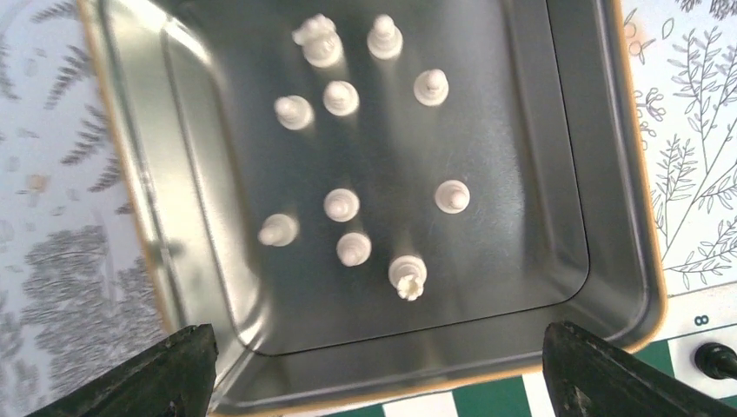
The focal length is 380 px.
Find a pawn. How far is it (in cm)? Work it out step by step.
Position in the image: (431, 82)
Endpoints: (431, 69), (431, 106)
Apparent span = 106 - 69 = 37 px
Actual span: about 1.6 cm
Distance from the camera = focal length * actual span / apparent span = 380 * 1.6 / 37 = 16.4 cm
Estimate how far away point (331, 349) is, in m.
0.192
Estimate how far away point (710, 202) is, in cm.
18.2
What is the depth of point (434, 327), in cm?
19.0
